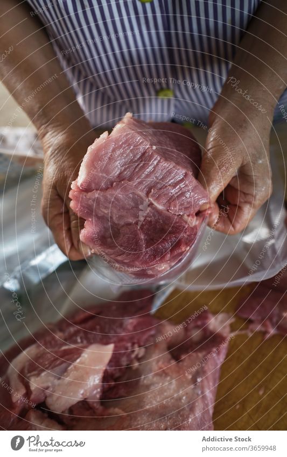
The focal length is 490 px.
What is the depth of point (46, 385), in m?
0.577
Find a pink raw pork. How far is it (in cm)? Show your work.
Position in the image: (140, 195)
Endpoints: (134, 274), (147, 124)
Span in the image = sqrt((147 - 134)^2 + (274 - 124)^2) = 151 px
Physical span: about 14.5 cm
Depth = focal length * physical span / span in the image = 490 * 14.5 / 151 = 47.1 cm
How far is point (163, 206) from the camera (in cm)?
47.4
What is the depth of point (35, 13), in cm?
57.5
